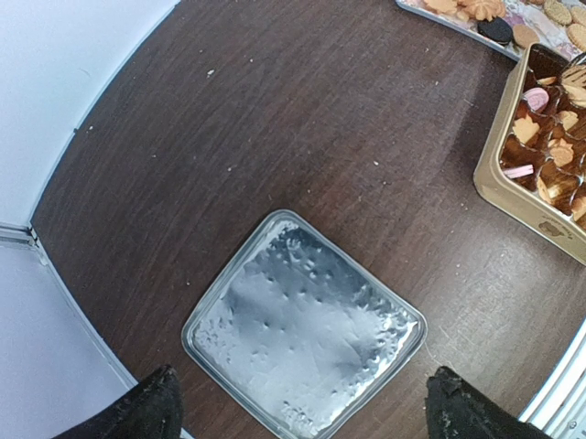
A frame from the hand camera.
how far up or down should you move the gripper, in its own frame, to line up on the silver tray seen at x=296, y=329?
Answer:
In the gripper's frame, the vertical correction needed to align with the silver tray seen at x=296, y=329 is 0.117 metres down.
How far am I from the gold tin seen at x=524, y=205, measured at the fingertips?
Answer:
Something like 0.245 metres.
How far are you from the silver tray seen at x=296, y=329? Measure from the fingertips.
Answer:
approx 0.195 metres
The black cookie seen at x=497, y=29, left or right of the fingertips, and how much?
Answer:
It's 0.232 metres to the right.
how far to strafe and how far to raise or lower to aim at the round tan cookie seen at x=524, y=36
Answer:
Translate 0.276 metres to the right and 0.199 metres up.
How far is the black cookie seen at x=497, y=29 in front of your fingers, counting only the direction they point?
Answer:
About 0.280 metres along the axis.
